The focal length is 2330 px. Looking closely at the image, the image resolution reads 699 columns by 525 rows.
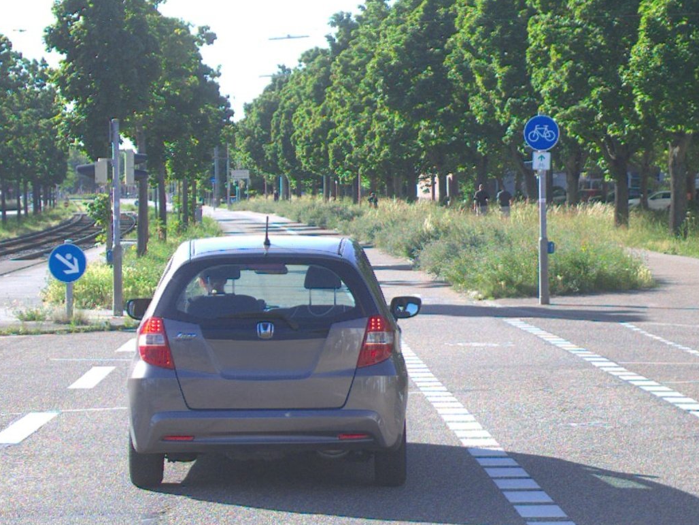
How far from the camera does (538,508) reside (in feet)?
43.6

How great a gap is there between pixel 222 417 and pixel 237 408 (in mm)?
97

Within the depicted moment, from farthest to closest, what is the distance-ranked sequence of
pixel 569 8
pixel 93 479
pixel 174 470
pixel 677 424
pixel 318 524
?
pixel 569 8 > pixel 677 424 > pixel 93 479 > pixel 174 470 > pixel 318 524

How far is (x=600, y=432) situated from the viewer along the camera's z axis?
18.1m

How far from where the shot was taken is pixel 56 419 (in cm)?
1967

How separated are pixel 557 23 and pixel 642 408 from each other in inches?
1909

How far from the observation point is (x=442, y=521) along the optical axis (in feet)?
41.2

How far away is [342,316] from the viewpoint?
47.8 feet

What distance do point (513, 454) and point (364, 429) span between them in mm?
3445

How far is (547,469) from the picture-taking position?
15.3 m

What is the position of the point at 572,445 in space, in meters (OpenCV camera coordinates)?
(1.63, 1.33, 17.08)

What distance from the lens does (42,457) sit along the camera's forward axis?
16462mm

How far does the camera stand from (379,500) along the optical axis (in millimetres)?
13690

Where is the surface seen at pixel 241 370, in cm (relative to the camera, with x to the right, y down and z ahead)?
(-61, 60, 1314)

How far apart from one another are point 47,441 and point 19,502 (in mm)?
4069

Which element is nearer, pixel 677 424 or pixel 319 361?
pixel 319 361

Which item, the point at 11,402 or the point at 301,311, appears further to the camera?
the point at 11,402

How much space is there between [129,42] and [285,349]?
31781mm

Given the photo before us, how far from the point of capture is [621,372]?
24984 millimetres

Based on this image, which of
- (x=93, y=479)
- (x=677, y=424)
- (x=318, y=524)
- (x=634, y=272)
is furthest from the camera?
(x=634, y=272)

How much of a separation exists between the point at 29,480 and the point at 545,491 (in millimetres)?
3316

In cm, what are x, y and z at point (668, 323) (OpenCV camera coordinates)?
(482, 92, 3517)
